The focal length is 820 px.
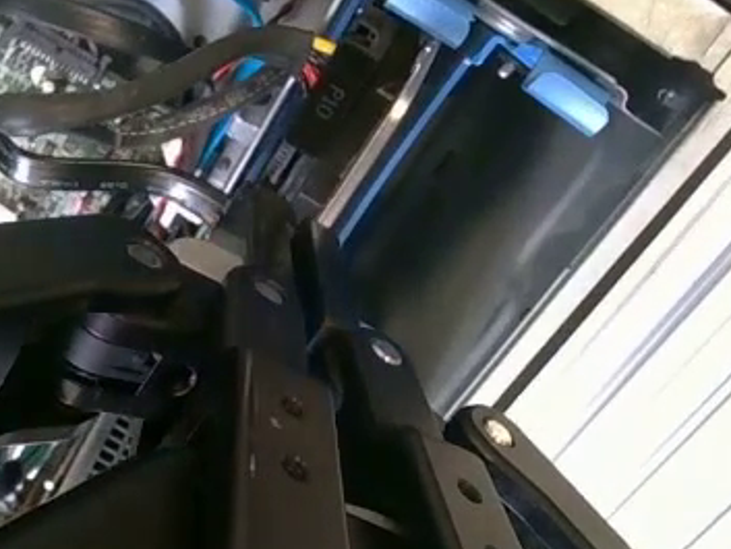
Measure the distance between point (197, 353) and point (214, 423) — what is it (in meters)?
0.02

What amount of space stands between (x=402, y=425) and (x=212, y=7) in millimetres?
229

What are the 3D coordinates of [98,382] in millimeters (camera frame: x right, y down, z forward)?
(-36, 15, 108)

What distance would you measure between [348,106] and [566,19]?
0.04 m

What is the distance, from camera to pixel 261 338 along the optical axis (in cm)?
10.8

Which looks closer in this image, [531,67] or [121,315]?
[121,315]

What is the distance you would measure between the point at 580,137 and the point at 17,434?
152 millimetres

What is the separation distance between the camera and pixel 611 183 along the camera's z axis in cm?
17.8

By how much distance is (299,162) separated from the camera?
0.18 metres

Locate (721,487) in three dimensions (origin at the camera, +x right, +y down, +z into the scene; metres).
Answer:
(0.156, 0.095, 0.387)

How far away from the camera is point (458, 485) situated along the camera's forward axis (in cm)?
9.7

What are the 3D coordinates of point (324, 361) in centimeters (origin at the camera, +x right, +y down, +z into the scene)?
(-0.6, 1.3, 12.1)

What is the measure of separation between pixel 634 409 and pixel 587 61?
243 mm

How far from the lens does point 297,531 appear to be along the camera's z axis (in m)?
0.08

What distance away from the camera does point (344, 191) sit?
181 millimetres

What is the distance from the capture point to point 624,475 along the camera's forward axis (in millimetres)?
386

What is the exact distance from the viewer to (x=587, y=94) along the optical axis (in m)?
0.16

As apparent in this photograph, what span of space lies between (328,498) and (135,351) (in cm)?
3.8

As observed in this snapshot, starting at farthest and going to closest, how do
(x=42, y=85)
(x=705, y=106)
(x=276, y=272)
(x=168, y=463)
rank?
1. (x=42, y=85)
2. (x=705, y=106)
3. (x=276, y=272)
4. (x=168, y=463)

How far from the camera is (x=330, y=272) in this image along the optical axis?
139 mm

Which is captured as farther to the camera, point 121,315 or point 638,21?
point 638,21

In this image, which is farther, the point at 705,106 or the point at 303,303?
the point at 705,106

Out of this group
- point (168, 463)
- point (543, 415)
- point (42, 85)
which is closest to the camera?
point (168, 463)
